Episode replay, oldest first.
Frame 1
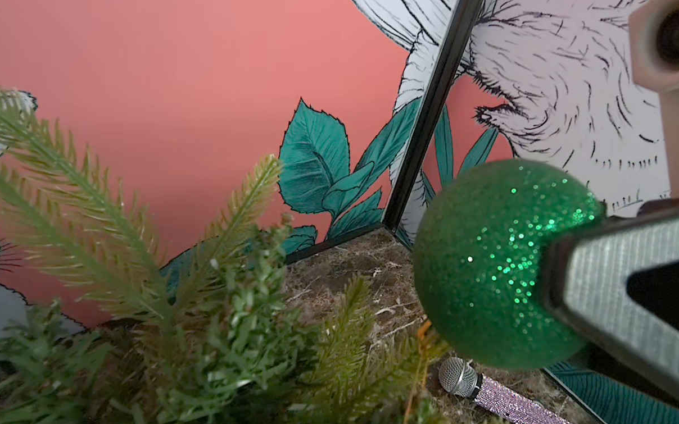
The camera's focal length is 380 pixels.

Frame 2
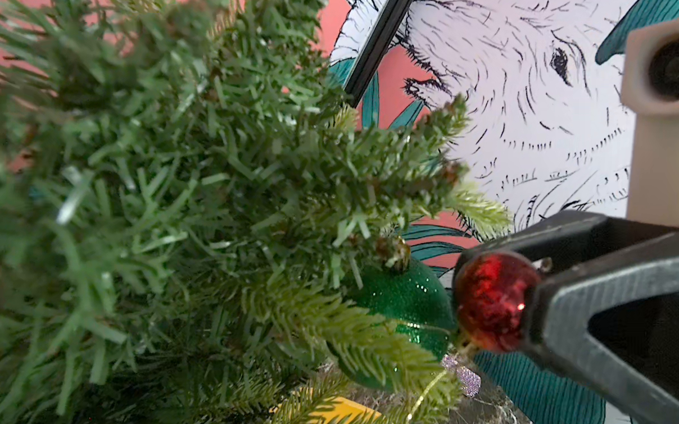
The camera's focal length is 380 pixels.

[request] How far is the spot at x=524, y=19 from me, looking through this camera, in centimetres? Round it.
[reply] 61
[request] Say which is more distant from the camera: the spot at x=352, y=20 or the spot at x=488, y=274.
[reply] spot at x=352, y=20
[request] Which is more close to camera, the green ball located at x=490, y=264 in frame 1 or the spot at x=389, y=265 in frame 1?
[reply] green ball located at x=490, y=264 in frame 1
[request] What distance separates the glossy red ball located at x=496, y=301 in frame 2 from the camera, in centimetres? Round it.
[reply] 9
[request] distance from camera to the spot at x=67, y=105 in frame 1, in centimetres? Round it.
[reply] 41
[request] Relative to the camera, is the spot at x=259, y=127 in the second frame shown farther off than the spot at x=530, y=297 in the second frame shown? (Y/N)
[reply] Y
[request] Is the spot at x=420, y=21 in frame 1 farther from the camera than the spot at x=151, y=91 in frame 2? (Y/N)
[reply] Y
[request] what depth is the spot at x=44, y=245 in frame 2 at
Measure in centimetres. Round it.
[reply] 7
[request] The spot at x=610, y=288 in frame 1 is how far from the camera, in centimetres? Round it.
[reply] 6
